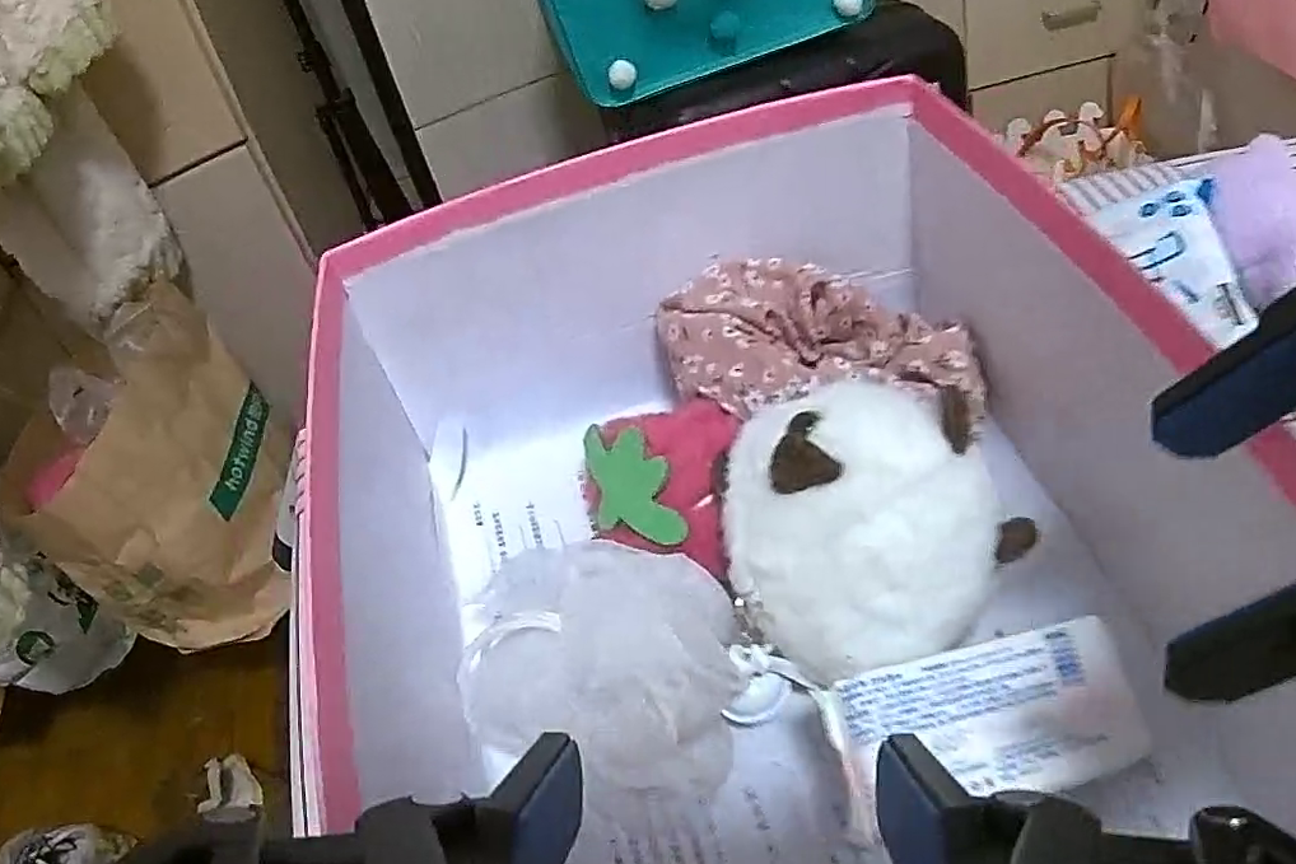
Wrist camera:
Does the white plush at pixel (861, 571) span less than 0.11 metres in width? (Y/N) Y
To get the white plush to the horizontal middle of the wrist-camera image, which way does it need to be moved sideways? Left
